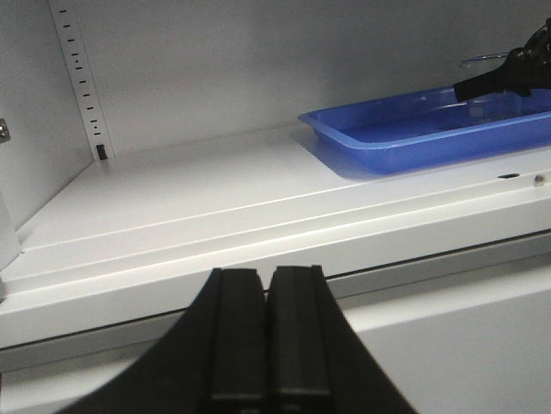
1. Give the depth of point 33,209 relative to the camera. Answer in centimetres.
Point 33,209 sits about 43.1 centimetres away.
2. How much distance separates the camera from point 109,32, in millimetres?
About 627 millimetres.
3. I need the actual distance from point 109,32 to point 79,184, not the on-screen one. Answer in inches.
My estimate is 9.6 inches.
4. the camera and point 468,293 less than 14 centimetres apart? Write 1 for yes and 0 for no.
0
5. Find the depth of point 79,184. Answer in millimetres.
527 millimetres or so.
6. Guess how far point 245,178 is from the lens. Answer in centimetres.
Close to 43.8 centimetres.
